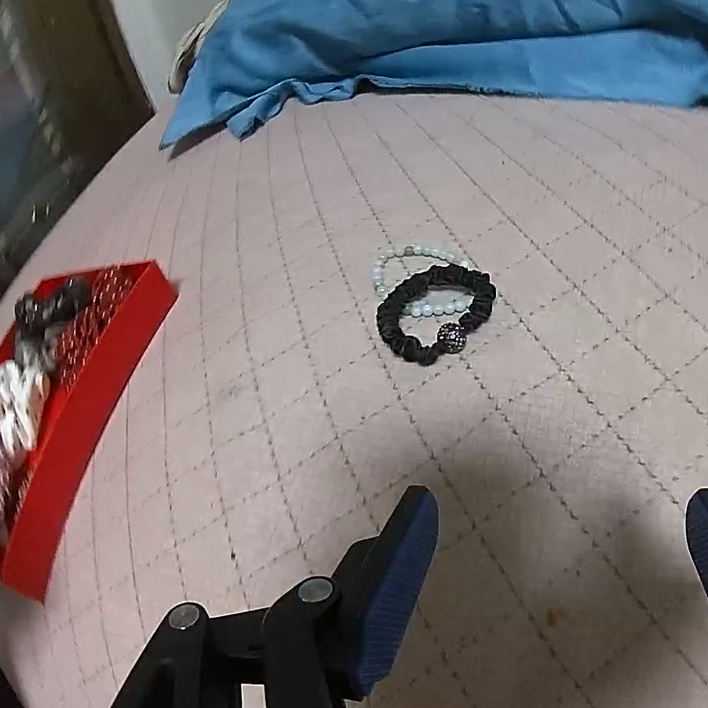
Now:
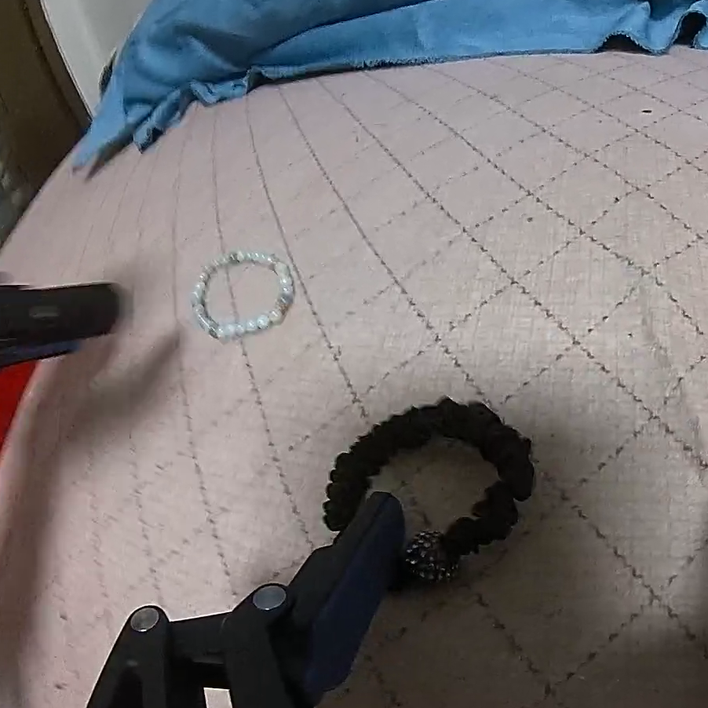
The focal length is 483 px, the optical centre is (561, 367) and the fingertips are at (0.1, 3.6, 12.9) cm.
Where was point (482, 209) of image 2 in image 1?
[631, 238]
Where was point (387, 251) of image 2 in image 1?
[560, 263]
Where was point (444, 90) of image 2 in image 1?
[571, 129]
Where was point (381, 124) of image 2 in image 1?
[521, 152]
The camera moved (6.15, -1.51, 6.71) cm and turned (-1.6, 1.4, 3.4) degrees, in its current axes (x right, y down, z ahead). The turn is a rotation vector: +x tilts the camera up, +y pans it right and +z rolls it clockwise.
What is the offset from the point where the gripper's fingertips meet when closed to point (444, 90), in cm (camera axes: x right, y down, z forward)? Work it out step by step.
Same point in image 1: (571, 129)
Lens distortion: too large to triangulate
Depth ≈ 26.5 cm
Right of the camera ≈ -7.4 cm
Down from the camera ≈ -17.7 cm
Offset = (right, down, depth) − fingertips = (-7.4, -17.7, 26.5) − (0.1, 3.6, 12.9) = (-7.5, -21.3, 13.6) cm
Would closing now pinch that exact spot? no
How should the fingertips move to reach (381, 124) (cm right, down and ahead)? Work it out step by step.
Same point in image 1: (521, 152)
Lens distortion: too large to triangulate
Depth ≈ 24.9 cm
Right of the camera ≈ -10.8 cm
Down from the camera ≈ -14.6 cm
Offset = (right, down, depth) − fingertips = (-10.8, -14.6, 24.9) − (0.1, 3.6, 12.9) = (-10.9, -18.2, 12.0) cm
Would closing now pinch that exact spot? no
